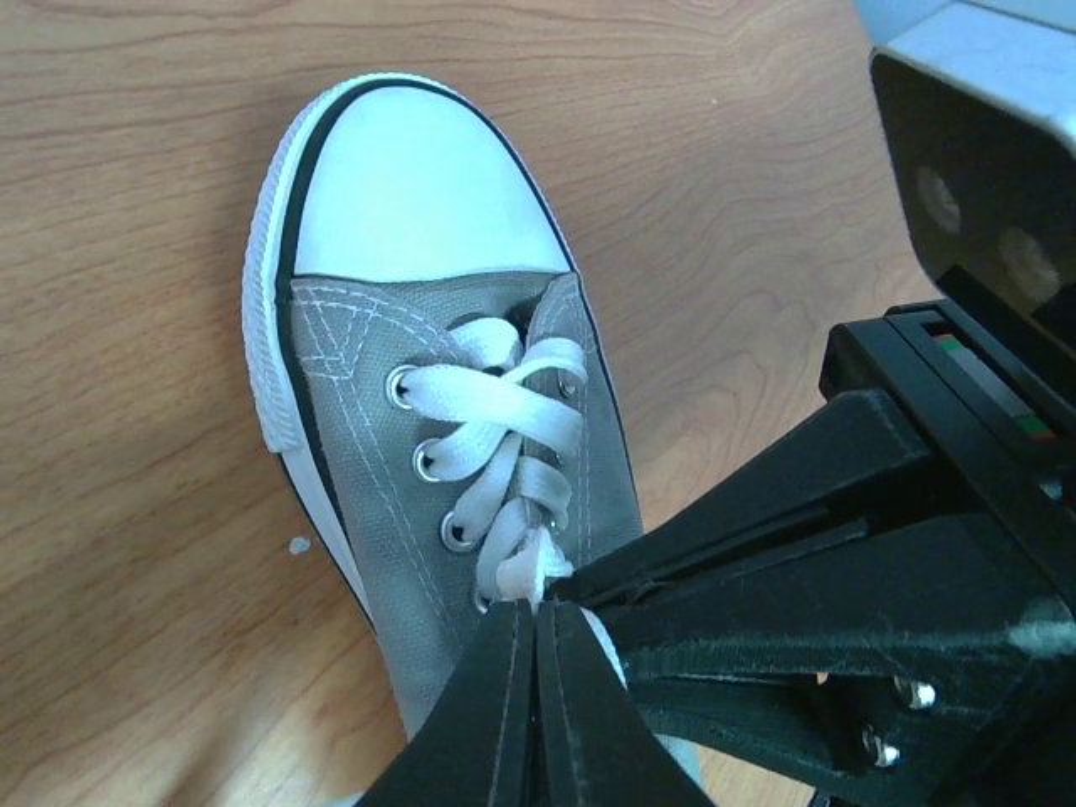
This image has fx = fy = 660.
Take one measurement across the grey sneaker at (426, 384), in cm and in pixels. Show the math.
Actual span ~ 8.1 cm
Edge pixels: (281, 455), (587, 306)
Span in the image = sqrt((587 - 281)**2 + (455 - 306)**2) = 340 px
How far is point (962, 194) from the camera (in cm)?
8.8
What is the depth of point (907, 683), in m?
0.106
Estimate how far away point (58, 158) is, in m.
0.142
